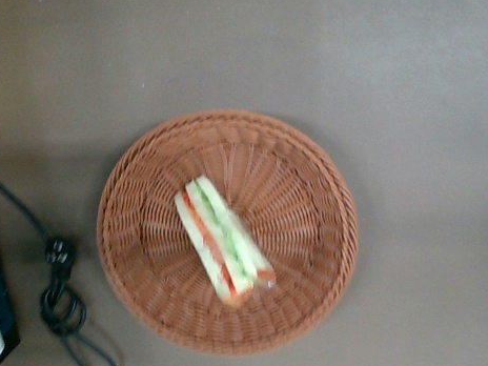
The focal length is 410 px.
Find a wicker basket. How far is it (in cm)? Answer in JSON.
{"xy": [320, 176], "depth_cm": 44.2}
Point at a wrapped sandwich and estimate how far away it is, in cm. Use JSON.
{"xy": [223, 240], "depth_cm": 41.9}
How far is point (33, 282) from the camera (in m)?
0.553
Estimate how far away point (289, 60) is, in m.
0.446
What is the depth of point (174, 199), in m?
0.491
